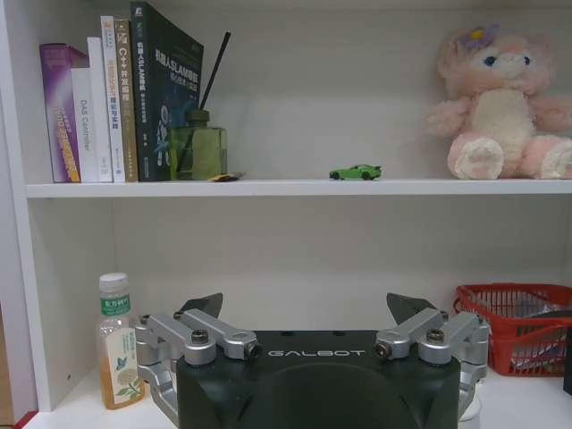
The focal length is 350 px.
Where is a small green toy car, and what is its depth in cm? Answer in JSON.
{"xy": [355, 172], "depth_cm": 54.5}
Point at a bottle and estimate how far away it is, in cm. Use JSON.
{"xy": [119, 341], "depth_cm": 52.2}
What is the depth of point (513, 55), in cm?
57.9
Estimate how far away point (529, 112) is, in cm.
58.7
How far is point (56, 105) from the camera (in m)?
0.52
